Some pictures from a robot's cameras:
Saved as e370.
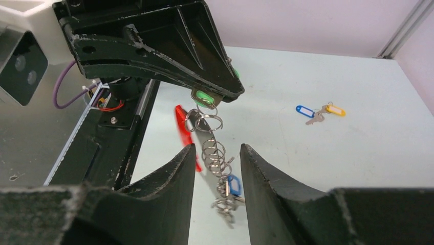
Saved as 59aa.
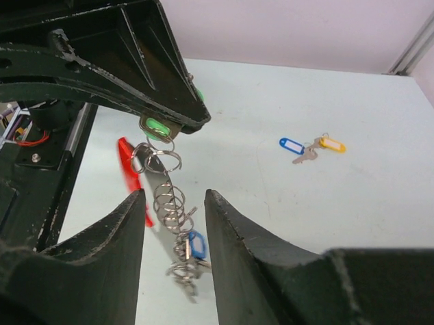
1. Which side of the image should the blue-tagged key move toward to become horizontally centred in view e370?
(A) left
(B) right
A
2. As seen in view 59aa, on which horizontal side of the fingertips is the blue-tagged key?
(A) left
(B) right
B
